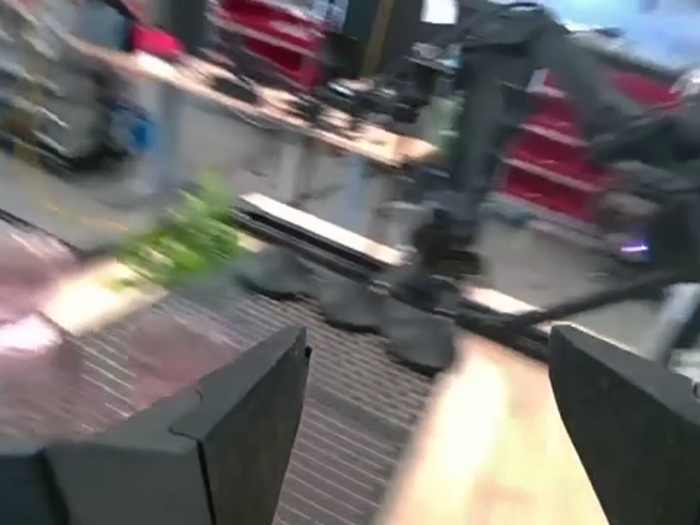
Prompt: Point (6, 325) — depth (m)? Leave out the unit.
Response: 0.214

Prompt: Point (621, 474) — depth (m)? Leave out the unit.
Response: 0.075

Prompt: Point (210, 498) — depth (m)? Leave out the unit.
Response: 0.062

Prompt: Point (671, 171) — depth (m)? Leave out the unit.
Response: 0.403

